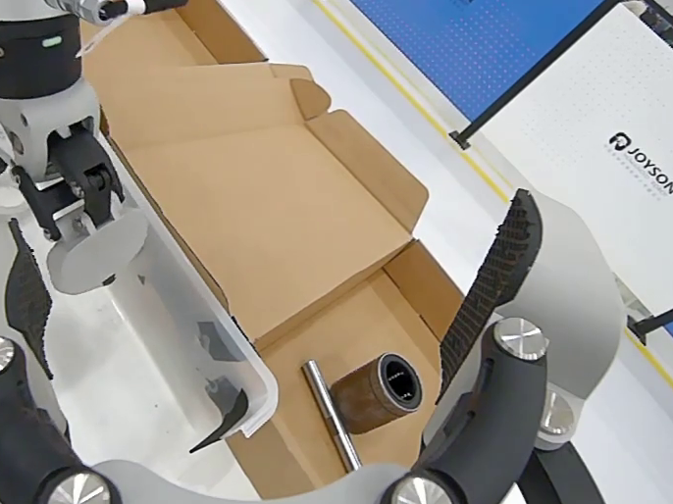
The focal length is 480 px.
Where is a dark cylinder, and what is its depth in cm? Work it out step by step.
Position in the image: (377, 394)
Edges: (340, 412), (416, 374)
Apparent size = √((416 - 340)² + (412 - 374)²) = 85 px
True size ≈ 7.4 cm
Distance from the camera = focal length × true size / apparent size = 480 × 7.4 / 85 = 41.8 cm
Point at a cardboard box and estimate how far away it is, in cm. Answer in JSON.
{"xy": [285, 203], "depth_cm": 49.4}
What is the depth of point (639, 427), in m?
1.856
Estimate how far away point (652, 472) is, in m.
1.713
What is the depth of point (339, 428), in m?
0.408
